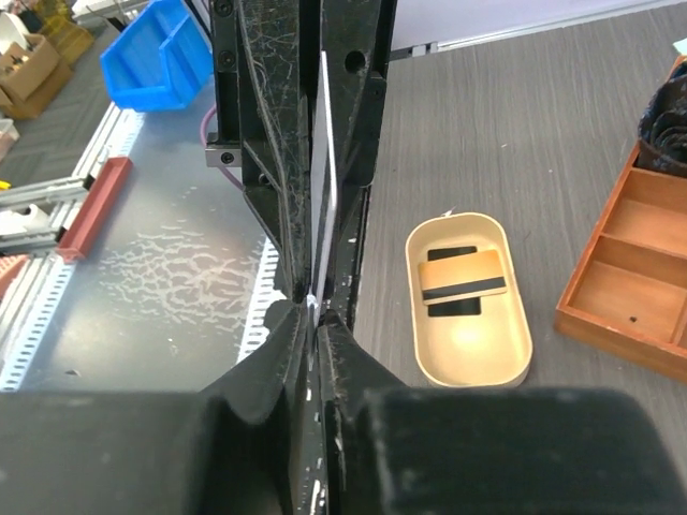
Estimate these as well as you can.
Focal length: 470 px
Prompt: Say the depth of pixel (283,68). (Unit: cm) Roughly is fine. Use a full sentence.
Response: The estimated depth of pixel (283,68) from the camera is 16 centimetres.

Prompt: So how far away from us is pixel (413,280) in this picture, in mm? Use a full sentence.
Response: Pixel (413,280) has a depth from the camera of 496 millimetres.

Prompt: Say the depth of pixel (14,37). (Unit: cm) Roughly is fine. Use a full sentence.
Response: Pixel (14,37) sits 321 centimetres from the camera.

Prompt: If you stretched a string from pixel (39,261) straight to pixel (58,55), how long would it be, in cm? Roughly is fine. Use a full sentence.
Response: The 3D distance between pixel (39,261) and pixel (58,55) comes to 313 centimetres.

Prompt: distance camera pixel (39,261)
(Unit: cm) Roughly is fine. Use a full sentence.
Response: The range from the camera to pixel (39,261) is 75 centimetres.

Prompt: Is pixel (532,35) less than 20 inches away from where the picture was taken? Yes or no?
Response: No.

